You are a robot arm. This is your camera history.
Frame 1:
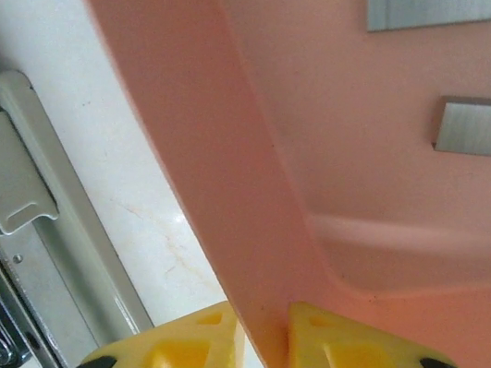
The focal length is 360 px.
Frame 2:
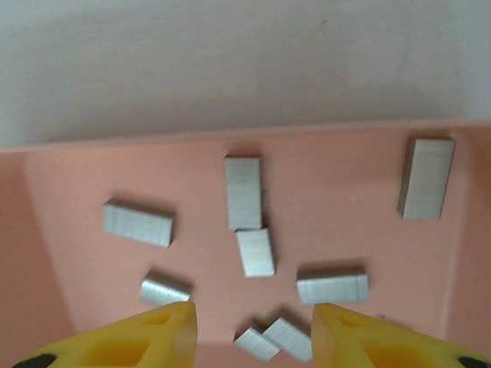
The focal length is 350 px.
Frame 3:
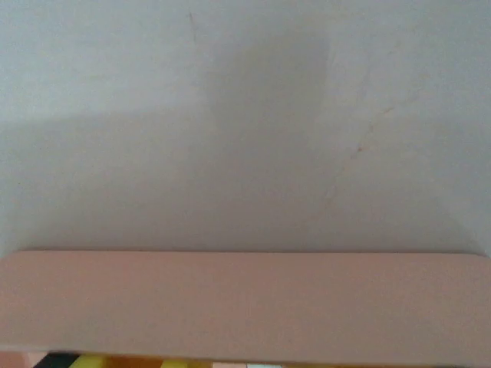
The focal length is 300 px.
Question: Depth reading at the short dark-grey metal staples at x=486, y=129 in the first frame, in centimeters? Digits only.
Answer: 8.4

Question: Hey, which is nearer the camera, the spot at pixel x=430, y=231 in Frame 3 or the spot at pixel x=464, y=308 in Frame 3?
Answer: spot at pixel x=464, y=308 in Frame 3

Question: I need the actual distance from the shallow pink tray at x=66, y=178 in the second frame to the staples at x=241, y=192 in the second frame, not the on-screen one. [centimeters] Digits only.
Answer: 7.2

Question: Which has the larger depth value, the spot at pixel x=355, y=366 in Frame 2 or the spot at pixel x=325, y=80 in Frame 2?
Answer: spot at pixel x=325, y=80 in Frame 2

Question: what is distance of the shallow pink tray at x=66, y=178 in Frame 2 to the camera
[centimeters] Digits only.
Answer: 13.9

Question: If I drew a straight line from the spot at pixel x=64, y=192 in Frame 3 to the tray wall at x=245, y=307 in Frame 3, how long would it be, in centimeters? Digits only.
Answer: 6.6

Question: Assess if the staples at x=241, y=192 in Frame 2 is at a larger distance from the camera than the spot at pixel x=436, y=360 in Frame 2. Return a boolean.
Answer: True

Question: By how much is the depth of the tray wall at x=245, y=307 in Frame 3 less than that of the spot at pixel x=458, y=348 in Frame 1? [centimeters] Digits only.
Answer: 3.3

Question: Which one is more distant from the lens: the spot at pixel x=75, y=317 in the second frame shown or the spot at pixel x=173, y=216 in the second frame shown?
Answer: spot at pixel x=75, y=317 in the second frame shown

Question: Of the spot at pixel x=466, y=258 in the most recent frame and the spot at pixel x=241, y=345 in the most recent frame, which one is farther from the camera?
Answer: spot at pixel x=466, y=258 in the most recent frame

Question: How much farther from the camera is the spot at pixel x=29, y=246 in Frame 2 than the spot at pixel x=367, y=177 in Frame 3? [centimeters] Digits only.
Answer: 5.9

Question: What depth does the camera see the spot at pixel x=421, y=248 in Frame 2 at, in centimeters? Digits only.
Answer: 12.7

